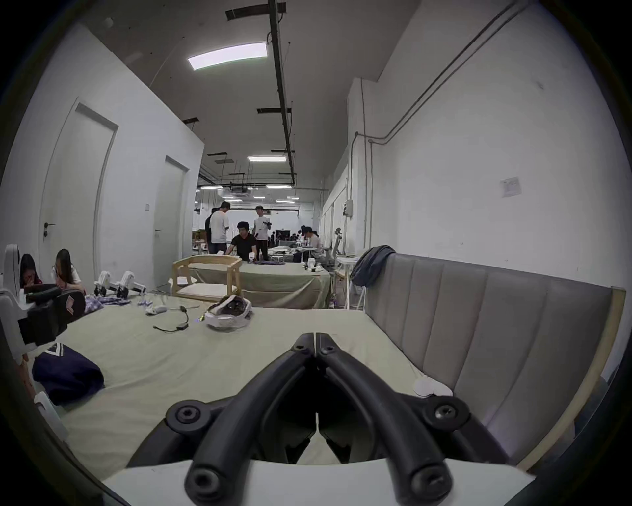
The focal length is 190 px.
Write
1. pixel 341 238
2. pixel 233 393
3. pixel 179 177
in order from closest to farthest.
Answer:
1. pixel 233 393
2. pixel 179 177
3. pixel 341 238

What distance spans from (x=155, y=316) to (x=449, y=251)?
2.732 metres

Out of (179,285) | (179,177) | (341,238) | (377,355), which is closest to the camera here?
(377,355)

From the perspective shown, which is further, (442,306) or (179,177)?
(179,177)

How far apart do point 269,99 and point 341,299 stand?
579.3 cm

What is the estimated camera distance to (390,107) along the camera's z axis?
10.042 feet

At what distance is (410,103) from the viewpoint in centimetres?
232.0

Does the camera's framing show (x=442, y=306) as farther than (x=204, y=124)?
No

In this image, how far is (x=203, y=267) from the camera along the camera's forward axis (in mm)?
2073

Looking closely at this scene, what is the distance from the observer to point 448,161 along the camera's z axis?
1.761 metres

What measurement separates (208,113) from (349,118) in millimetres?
4616

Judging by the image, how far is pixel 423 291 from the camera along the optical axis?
0.543 metres

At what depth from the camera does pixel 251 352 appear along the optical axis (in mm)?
598

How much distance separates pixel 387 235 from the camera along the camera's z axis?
362.2cm

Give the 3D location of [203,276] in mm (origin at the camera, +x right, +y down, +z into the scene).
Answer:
(-1366, 280, 2008)

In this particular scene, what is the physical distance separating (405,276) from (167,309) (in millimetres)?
1227

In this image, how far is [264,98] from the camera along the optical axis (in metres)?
4.169

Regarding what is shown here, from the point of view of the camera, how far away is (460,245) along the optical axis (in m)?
1.696

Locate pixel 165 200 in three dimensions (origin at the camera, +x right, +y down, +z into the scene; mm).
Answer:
(-2704, -961, 2547)

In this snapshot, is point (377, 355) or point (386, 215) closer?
point (377, 355)

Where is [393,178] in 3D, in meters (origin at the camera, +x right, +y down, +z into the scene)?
(1.553, -1.520, 3.378)

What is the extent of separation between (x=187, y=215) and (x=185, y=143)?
1.504m

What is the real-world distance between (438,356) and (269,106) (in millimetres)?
6649
